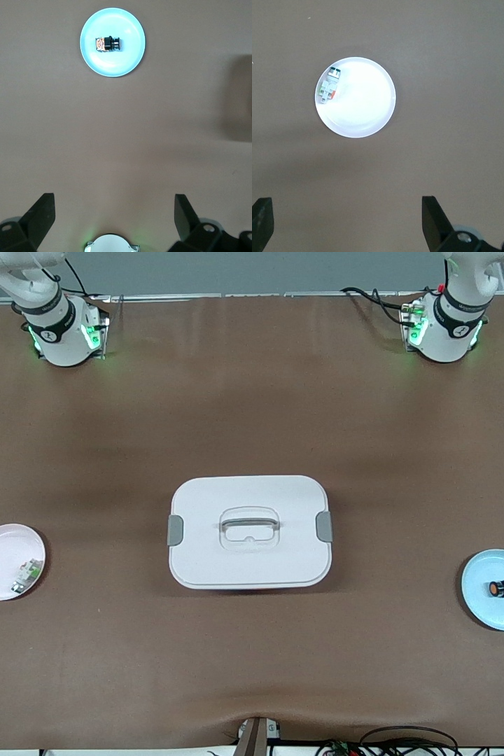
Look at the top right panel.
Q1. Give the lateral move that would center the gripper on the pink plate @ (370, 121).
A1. Right 2.9 centimetres.

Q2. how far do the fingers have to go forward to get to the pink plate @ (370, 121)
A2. 43.6 centimetres.

